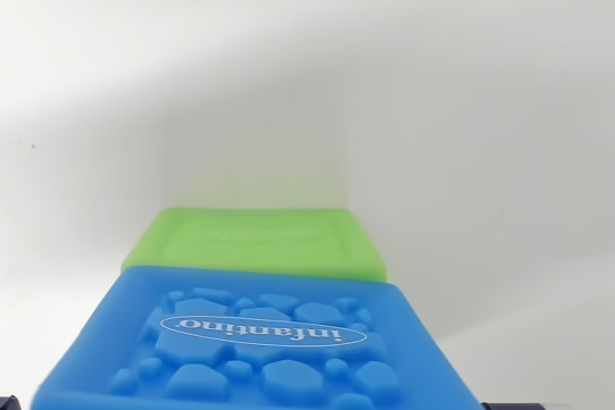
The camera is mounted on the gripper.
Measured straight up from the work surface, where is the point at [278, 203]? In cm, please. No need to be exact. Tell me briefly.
Its height is 0 cm.
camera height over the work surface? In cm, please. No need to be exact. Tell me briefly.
The camera is at 16 cm.
